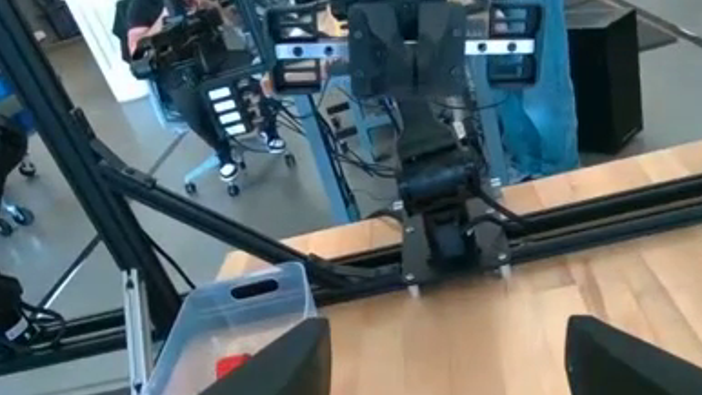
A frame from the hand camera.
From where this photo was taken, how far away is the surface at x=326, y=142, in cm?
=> ~198 cm
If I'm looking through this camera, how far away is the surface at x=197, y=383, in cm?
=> ~64 cm
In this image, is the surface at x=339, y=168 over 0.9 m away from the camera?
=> yep
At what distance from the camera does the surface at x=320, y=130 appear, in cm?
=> ~196 cm
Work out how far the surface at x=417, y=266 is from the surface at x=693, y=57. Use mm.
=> ~3318 mm
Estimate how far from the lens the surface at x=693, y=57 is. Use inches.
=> ~128 in
